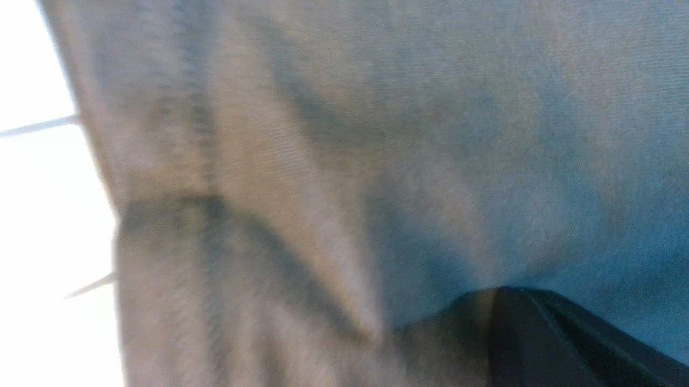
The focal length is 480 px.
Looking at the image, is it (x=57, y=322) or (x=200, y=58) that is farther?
(x=57, y=322)

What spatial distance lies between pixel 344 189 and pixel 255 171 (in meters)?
0.019

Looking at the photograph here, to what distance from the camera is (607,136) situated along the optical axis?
10.0cm

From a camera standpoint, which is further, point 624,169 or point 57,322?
point 57,322

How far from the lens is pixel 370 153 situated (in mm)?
102

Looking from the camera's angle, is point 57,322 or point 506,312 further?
point 57,322

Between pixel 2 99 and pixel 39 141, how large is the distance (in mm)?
11

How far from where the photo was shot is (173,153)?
0.102m

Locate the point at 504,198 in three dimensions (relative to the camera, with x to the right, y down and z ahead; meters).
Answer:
(0.033, 0.000, 0.101)

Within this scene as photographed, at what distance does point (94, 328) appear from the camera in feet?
0.411

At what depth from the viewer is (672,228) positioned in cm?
10.3

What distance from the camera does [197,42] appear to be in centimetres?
10.2

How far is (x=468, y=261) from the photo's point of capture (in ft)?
0.341

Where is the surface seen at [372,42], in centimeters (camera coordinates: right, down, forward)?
(0.5, -3.2, 10.0)

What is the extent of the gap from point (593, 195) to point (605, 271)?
0.055ft

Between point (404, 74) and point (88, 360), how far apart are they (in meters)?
0.108

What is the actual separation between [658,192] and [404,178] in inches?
2.09

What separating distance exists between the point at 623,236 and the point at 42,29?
0.128 meters

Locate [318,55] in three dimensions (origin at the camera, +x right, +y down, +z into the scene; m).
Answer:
(-0.006, -0.030, 0.101)

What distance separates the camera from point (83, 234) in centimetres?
11.6

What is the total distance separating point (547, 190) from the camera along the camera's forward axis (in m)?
0.101
